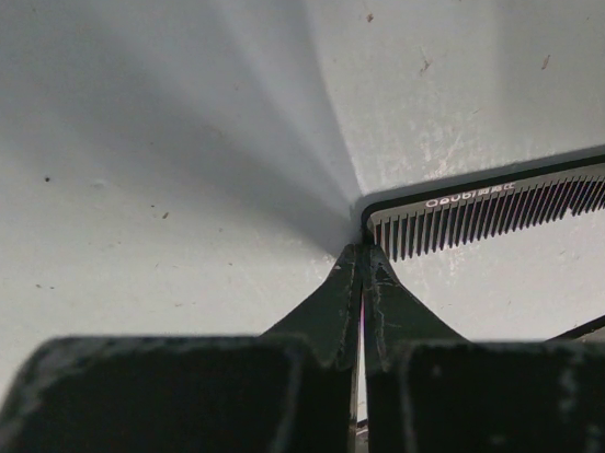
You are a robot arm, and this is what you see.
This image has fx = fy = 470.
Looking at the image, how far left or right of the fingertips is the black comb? right: 2.1 centimeters
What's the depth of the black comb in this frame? approximately 15.2 centimeters
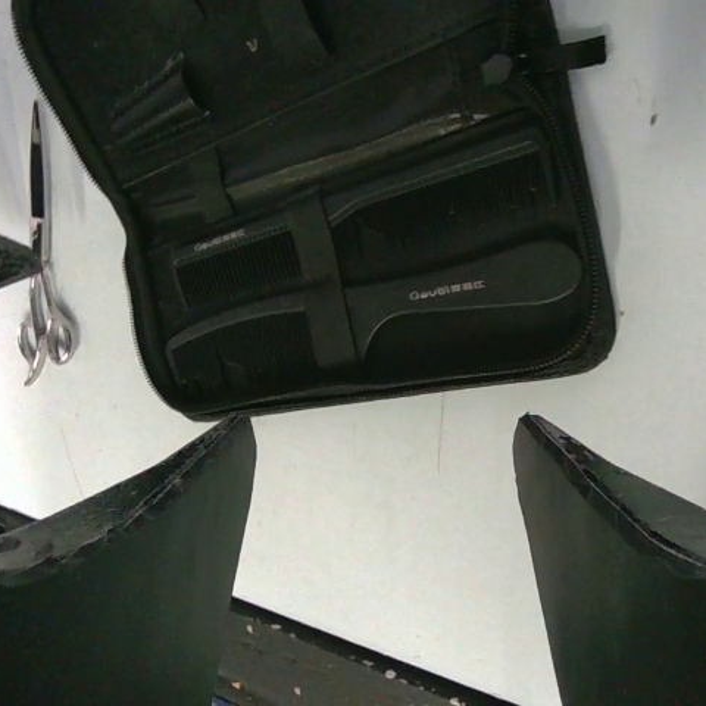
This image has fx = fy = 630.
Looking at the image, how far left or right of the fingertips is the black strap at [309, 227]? left: 3.1 centimeters
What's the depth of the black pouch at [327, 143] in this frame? approximately 24.5 centimeters
